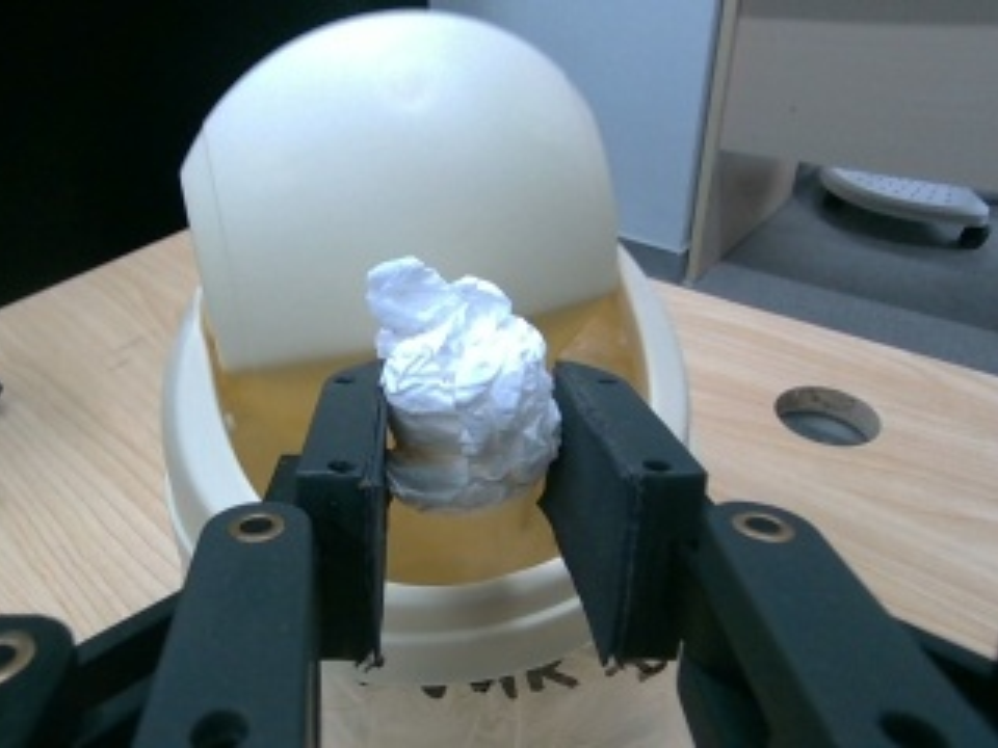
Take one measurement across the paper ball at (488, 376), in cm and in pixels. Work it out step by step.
Physical size ≈ 2.2 cm
Edges: (384, 390), (548, 368)
Size in pixels = √((548 − 384)² + (390 − 368)²) = 165 px
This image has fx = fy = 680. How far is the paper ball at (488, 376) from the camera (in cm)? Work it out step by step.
Depth = focal length × physical size / size in pixels = 680 × 2.2 / 165 = 9.1 cm
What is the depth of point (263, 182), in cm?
12.9
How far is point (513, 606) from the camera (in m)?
0.13
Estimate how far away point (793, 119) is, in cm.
127.1
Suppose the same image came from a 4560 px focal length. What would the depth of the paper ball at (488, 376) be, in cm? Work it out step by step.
Depth = focal length × physical size / size in pixels = 4560 × 2.2 / 165 = 60.8 cm
